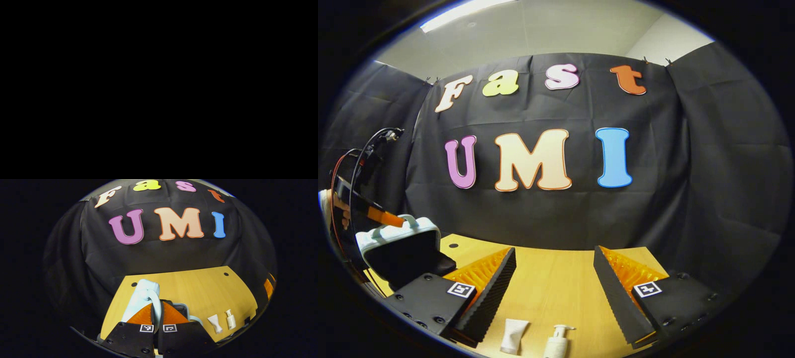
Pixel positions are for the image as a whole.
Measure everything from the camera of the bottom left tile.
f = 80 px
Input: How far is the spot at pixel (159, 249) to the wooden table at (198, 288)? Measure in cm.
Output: 42.8
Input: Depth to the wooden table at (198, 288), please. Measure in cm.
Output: 46.7
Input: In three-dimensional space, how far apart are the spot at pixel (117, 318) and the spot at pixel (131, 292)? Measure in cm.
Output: 23.2
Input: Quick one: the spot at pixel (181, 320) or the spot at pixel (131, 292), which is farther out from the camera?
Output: spot at pixel (131, 292)
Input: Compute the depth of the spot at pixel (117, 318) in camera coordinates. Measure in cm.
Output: 33.2
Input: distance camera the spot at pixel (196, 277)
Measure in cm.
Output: 56.9
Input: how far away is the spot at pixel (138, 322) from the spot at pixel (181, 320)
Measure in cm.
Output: 5.0
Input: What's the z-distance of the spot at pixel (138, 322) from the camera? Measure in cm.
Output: 6.9
